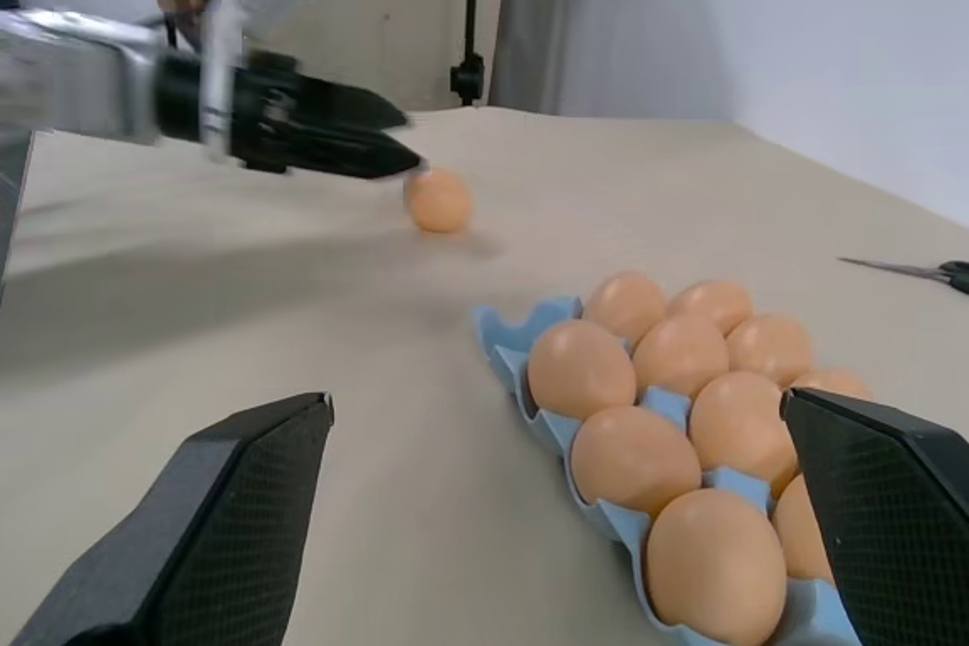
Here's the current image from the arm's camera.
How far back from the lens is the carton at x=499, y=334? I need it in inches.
I'd estimate 11.9 inches.
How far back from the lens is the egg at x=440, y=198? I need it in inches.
I'd estimate 16.7 inches.
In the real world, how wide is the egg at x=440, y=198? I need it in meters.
About 0.044 meters.
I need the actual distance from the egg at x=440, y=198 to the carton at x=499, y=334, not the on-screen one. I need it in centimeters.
About 15.9 centimeters apart.
